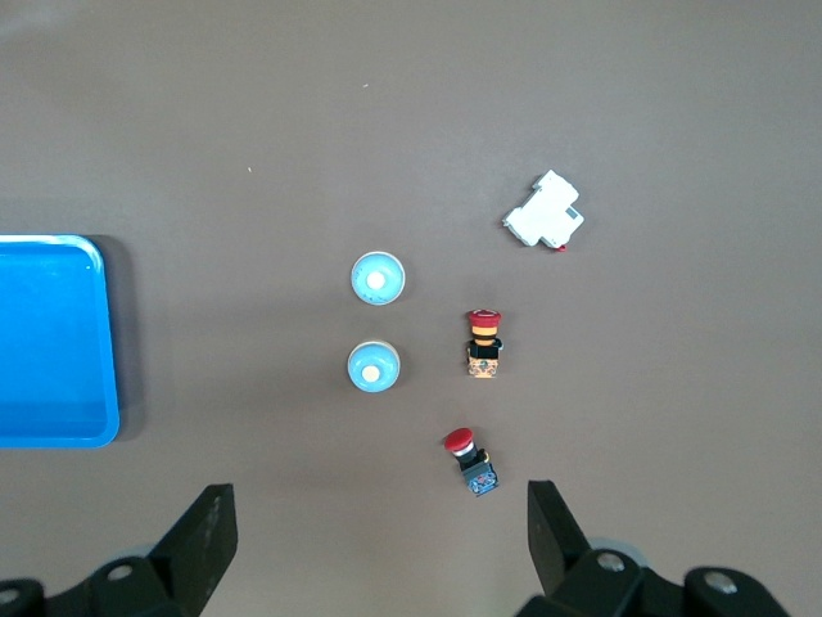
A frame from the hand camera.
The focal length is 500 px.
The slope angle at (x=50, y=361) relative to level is 1°.
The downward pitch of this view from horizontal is 81°.
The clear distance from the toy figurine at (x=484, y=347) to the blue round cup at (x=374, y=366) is 3.2 inches.
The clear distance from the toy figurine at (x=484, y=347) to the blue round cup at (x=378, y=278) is 3.2 inches.
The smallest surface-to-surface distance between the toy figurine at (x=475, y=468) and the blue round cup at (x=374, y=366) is 4.0 inches.
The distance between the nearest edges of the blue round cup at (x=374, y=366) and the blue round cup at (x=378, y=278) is 1.9 inches.
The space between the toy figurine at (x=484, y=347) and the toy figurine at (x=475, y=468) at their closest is 2.8 inches.
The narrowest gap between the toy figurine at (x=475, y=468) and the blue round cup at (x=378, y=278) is 7.2 inches.
